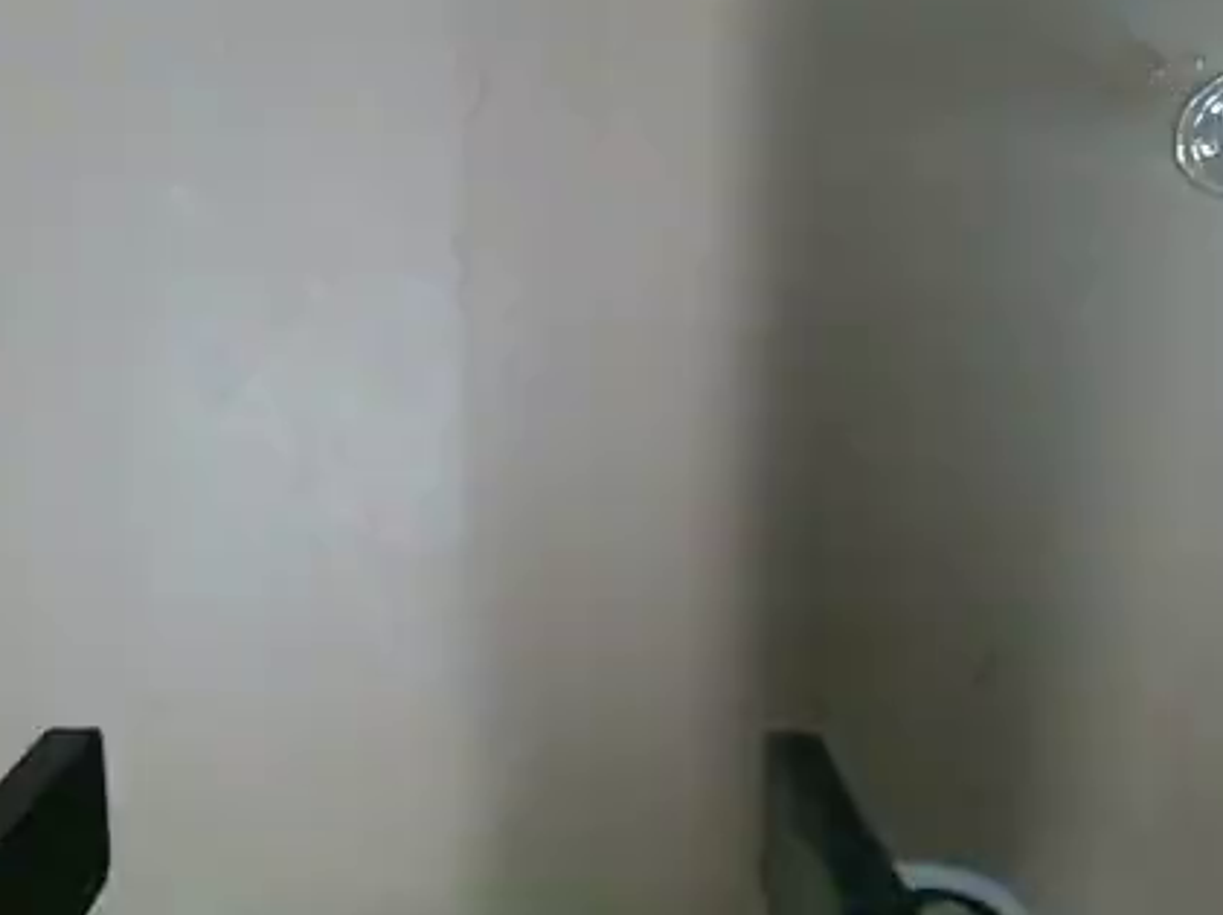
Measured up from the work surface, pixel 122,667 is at zero inches.
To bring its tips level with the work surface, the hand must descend seventeen inches.
